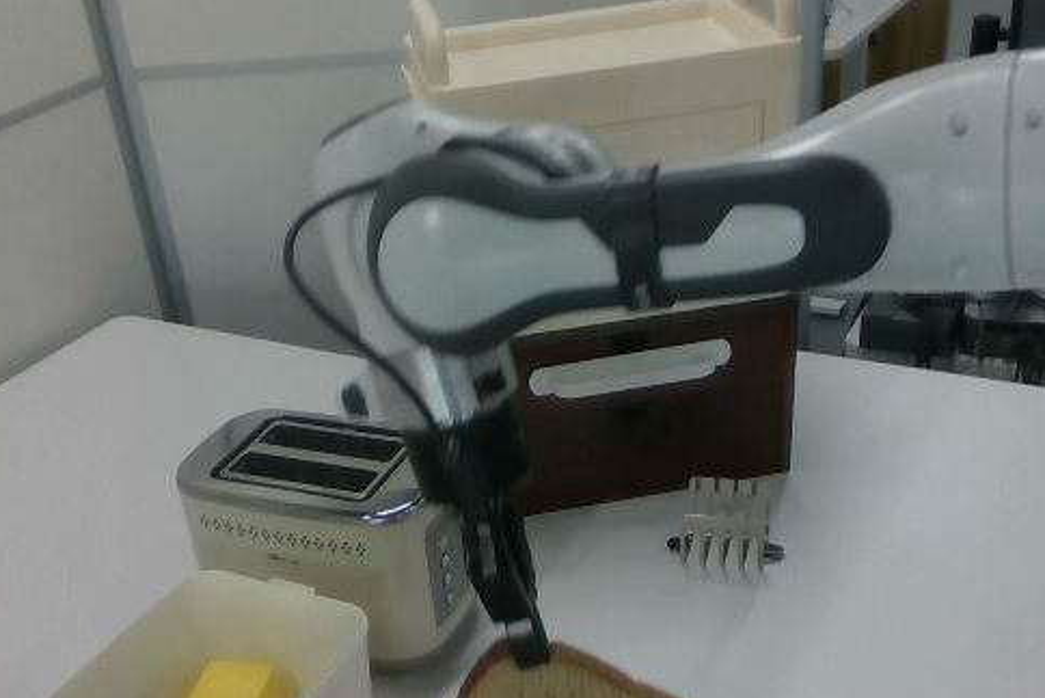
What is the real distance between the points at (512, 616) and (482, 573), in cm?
5.1
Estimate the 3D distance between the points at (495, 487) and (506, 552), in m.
0.044
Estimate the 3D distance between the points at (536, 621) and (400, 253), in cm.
29.9
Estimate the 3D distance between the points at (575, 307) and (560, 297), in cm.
0.9
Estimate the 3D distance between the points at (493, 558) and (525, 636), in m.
0.079
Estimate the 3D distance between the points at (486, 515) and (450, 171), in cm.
23.7
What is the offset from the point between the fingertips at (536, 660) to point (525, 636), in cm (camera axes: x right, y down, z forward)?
-0.8, -1.9, -2.4
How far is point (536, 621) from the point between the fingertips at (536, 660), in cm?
3.4
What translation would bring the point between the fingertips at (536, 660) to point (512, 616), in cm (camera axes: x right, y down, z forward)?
-1.7, -3.4, -4.6
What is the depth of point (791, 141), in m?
0.609
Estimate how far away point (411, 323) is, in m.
0.668
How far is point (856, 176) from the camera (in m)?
0.590
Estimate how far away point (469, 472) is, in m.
0.801
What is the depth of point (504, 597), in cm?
81.0
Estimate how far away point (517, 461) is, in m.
0.813
